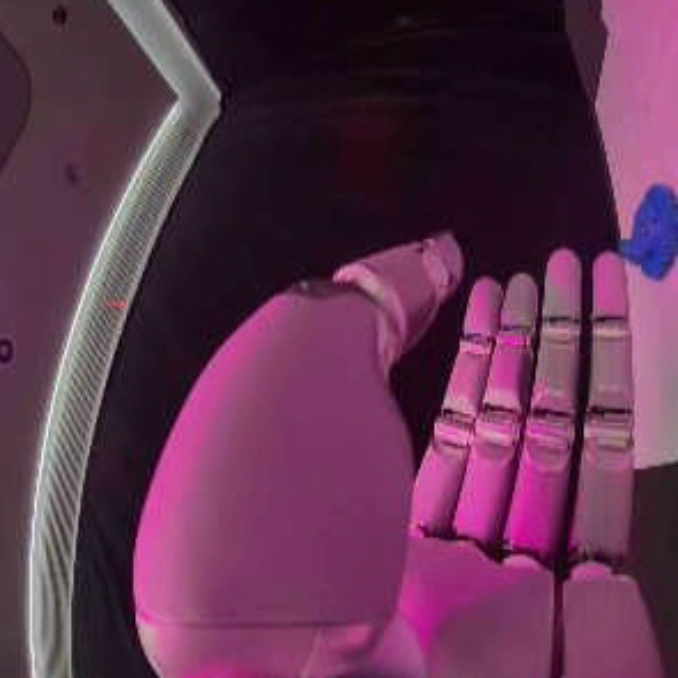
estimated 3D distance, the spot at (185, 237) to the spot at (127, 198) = 0.43 meters
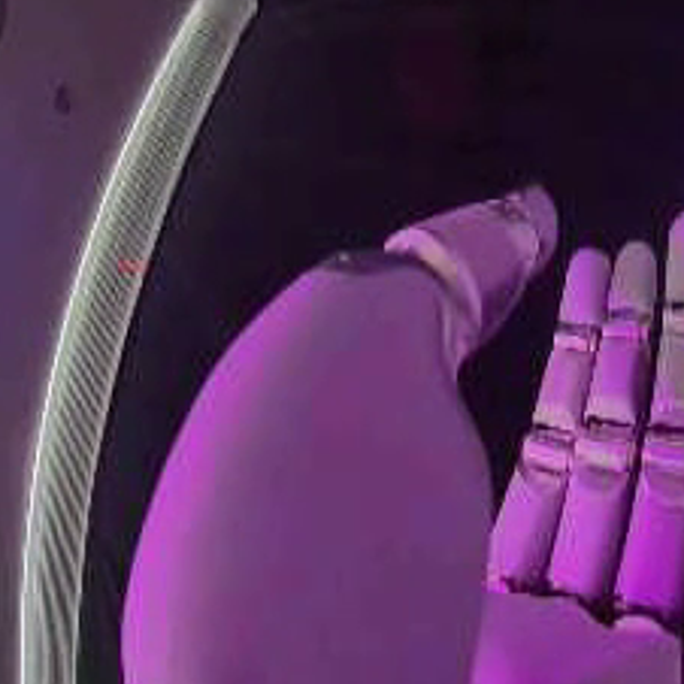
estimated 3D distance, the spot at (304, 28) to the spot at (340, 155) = 0.60 meters
